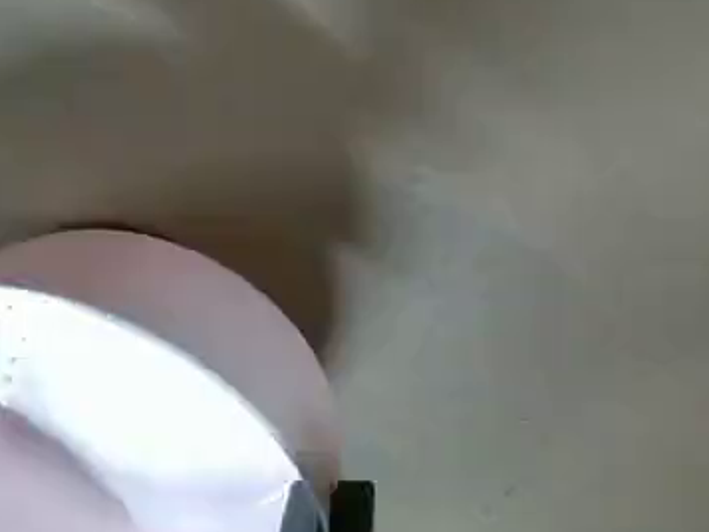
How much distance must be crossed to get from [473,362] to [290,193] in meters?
0.070

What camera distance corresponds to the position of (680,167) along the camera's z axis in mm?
164

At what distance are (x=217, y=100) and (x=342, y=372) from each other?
0.084m

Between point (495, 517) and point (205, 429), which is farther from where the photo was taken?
point (495, 517)

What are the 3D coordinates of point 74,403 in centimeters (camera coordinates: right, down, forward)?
(-7.1, 3.5, 19.8)

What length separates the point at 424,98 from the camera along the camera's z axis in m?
0.155

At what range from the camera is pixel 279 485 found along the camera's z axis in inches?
7.83

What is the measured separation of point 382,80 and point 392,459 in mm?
123

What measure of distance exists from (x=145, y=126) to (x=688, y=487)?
19.5cm

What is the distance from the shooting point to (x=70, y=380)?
194 mm

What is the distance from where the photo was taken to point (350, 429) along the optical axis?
0.729ft

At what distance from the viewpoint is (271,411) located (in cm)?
13.8

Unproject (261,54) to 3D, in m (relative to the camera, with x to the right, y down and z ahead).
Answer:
(-0.018, -0.041, 0.149)

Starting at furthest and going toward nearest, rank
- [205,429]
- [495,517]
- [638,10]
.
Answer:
[495,517]
[205,429]
[638,10]

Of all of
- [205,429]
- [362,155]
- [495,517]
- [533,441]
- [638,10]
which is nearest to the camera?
[638,10]

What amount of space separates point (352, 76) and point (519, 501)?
0.506 ft

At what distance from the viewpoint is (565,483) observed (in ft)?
0.781

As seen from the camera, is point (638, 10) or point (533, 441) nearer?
point (638, 10)

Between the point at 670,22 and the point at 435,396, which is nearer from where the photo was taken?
the point at 670,22

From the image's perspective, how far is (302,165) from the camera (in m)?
0.166

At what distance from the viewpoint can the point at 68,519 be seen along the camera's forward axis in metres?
0.202

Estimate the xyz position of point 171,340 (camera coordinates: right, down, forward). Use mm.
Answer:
(-30, 12, 130)

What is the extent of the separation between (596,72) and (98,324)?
4.96 inches
